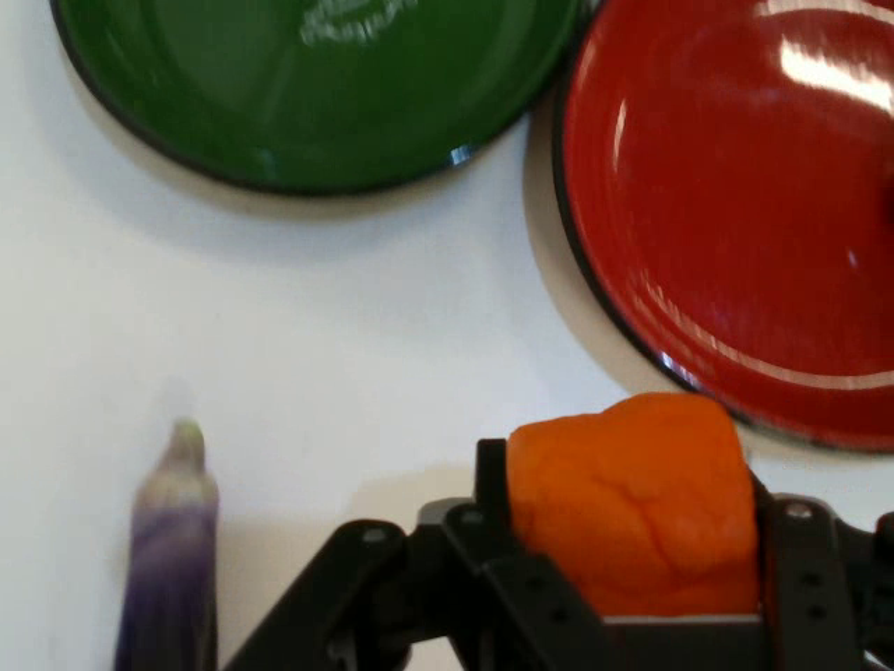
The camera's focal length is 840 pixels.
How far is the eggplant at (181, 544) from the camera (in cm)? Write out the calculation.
Actual size ≈ 2.9 cm
Endpoints: (130, 544), (215, 545)
Apparent size = √((215 - 130)² + (545 - 544)²) = 85 px
Depth = focal length × actual size / apparent size = 840 × 2.9 / 85 = 28.7 cm
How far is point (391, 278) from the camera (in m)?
0.35
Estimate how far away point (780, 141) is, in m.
0.36
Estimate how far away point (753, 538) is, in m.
0.13
